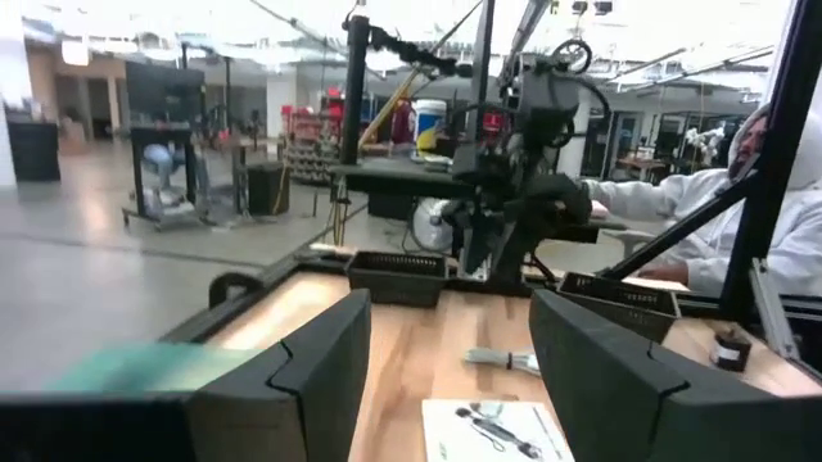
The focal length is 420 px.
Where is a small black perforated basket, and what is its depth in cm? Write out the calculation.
Location: (403, 277)
Opposite edges: (348, 276), (445, 283)
Size in pixels = sqrt((445 - 348)**2 + (283 - 276)**2) = 97 px
True size ~ 14.3 cm
Depth = focal length * true size / size in pixels = 420 * 14.3 / 97 = 61.9 cm
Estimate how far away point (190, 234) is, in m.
3.688
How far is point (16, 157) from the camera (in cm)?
424.5
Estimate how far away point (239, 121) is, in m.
4.682
